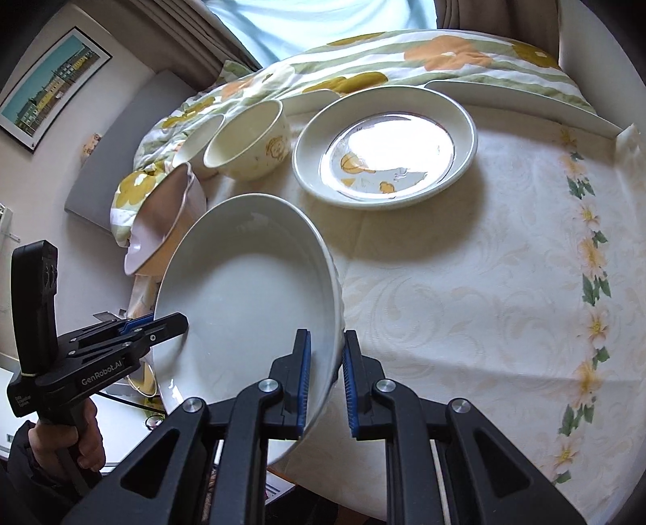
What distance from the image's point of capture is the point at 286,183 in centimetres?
25.1

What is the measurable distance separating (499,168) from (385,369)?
192 millimetres

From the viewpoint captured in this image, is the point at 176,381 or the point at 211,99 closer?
the point at 176,381

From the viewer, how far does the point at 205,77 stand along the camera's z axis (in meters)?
1.073

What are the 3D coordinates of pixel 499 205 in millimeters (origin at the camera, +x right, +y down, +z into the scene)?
(137, -54, 154)

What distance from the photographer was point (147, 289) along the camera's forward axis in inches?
12.26

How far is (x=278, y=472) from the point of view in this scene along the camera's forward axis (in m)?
0.151

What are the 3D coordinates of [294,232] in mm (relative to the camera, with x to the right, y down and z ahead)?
(-18, -26, 148)

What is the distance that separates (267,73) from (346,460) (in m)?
1.201

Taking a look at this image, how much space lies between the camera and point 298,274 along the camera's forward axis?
147mm

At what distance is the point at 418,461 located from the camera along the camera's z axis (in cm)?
4.5

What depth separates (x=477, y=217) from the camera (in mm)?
160

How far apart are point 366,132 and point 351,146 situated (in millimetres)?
24

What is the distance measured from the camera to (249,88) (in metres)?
0.819

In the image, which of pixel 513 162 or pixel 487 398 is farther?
pixel 513 162

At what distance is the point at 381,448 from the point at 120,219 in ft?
3.617

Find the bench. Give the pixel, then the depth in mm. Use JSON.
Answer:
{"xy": [464, 283], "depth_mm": 151}

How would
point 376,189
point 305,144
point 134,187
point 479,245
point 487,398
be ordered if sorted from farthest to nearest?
point 134,187
point 305,144
point 376,189
point 479,245
point 487,398

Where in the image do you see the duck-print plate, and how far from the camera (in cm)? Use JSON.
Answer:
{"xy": [384, 154], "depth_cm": 21.1}
